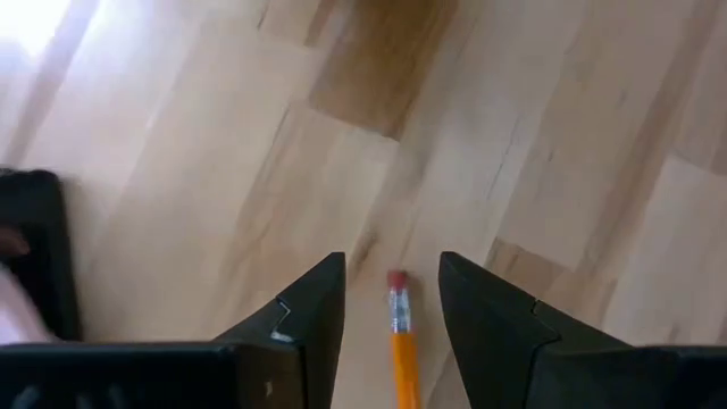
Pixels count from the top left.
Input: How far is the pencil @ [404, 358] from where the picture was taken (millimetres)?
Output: Roughly 122mm.
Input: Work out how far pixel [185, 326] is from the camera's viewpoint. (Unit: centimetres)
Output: 13.2cm from the camera.
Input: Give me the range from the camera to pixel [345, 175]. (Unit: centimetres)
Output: 13.1cm.
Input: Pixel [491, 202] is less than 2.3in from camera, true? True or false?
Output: false
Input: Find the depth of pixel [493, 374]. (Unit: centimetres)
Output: Depth: 7.2cm.
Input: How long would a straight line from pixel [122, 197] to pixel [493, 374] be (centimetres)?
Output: Somewhere around 13.8cm.
